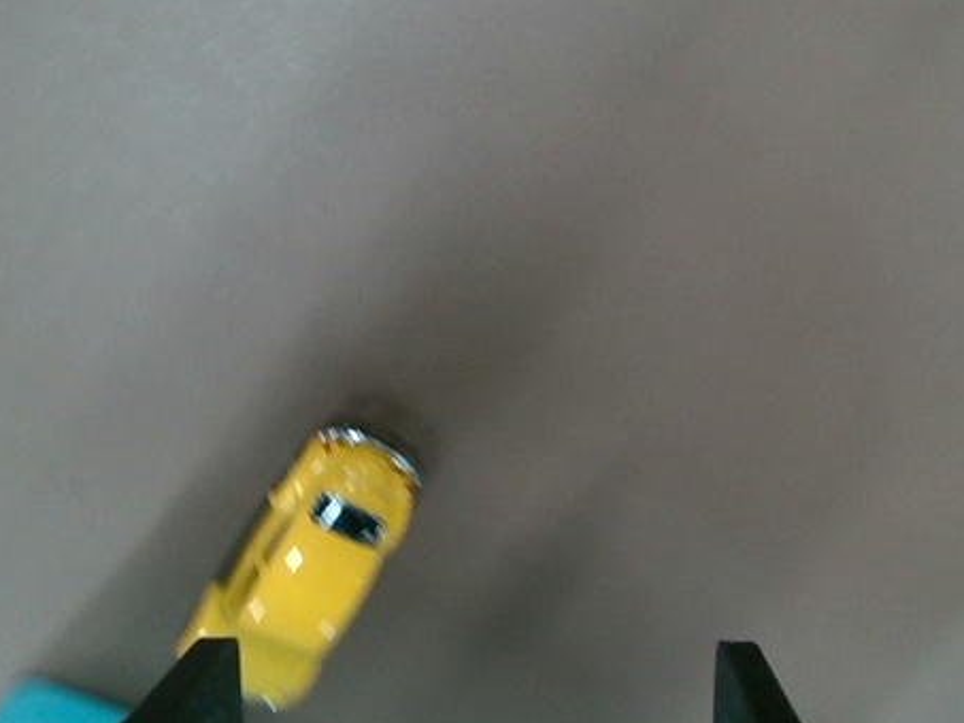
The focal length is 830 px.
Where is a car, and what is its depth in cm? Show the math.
Position in the image: (309, 562)
Opposite edges: (250, 530), (364, 600)
Size in pixels = √((364 − 250)² + (600 − 530)²) = 134 px
True size ≈ 4.8 cm
Distance = focal length × true size / size in pixels = 830 × 4.8 / 134 = 29.7 cm
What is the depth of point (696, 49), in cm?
29.3
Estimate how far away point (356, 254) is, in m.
0.284
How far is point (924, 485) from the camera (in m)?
0.365
